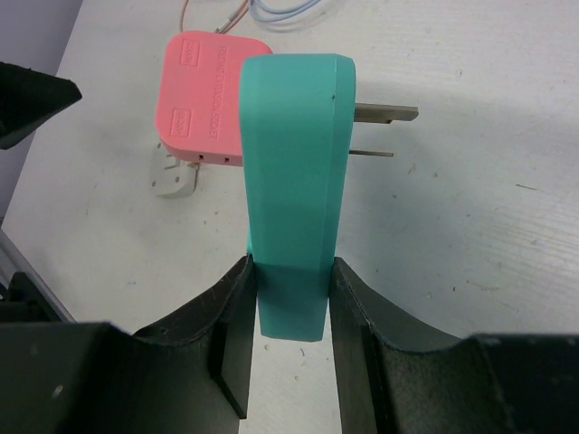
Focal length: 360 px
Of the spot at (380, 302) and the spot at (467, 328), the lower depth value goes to the spot at (380, 302).
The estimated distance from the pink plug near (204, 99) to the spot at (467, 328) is 17.8 cm.
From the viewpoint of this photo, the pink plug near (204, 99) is 16.5 cm away.
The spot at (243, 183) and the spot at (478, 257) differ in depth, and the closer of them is the spot at (478, 257).
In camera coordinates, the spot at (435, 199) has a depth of 21.1 cm.
